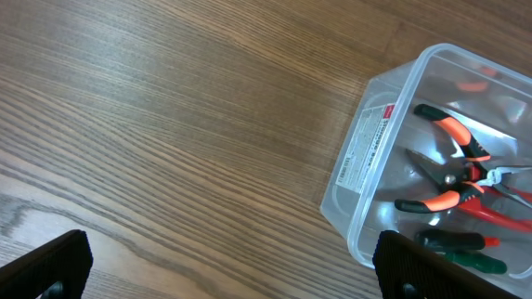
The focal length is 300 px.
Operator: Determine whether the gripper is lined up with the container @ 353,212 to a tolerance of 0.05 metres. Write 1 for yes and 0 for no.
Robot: 0
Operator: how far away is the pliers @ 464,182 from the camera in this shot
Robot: 0.322 metres
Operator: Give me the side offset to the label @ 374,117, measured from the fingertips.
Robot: Right: 0.122 metres
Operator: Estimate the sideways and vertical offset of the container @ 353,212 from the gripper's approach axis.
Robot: Right: 0.096 metres, down: 0.087 metres
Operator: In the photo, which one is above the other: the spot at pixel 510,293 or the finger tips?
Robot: The finger tips
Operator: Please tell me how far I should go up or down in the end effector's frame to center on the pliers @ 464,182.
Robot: Down: 0.112 metres
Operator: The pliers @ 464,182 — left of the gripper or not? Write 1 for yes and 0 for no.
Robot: 0
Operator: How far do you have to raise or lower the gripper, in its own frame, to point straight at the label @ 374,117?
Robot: Down: 0.027 metres
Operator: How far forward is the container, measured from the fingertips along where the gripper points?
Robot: 0.121 metres
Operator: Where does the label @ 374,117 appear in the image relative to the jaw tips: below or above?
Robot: Above
